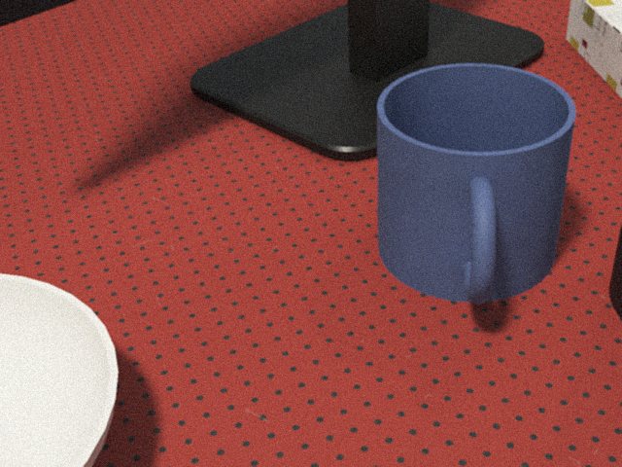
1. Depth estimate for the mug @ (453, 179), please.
377 millimetres
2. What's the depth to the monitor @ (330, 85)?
587 millimetres
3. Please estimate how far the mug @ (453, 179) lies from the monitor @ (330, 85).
228 millimetres
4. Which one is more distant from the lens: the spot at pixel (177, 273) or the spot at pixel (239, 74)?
the spot at pixel (239, 74)
